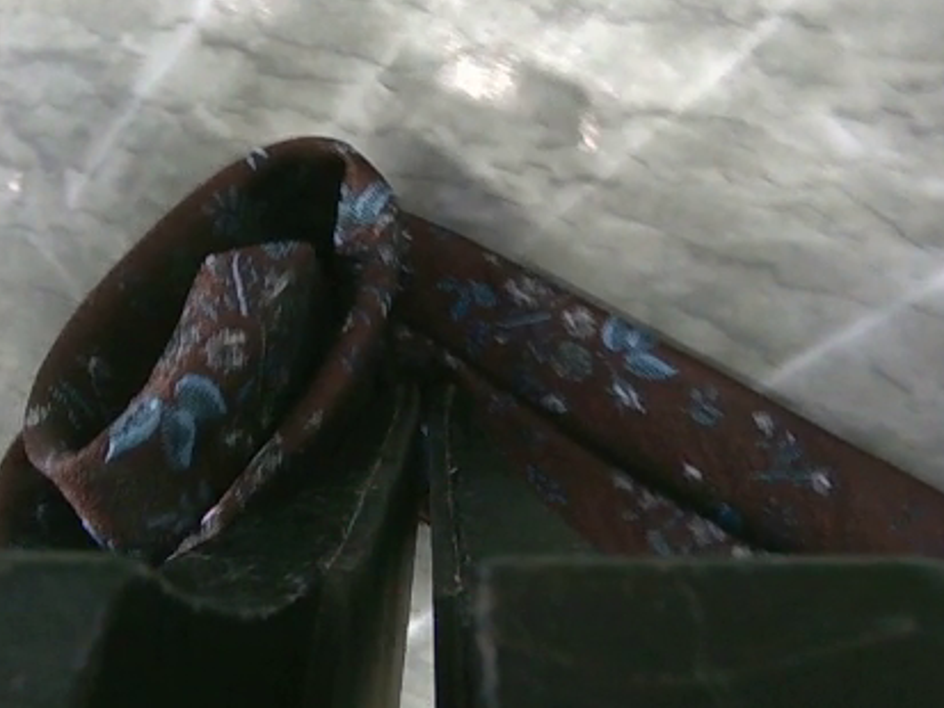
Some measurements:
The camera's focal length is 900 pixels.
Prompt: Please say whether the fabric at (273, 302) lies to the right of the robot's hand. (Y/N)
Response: N

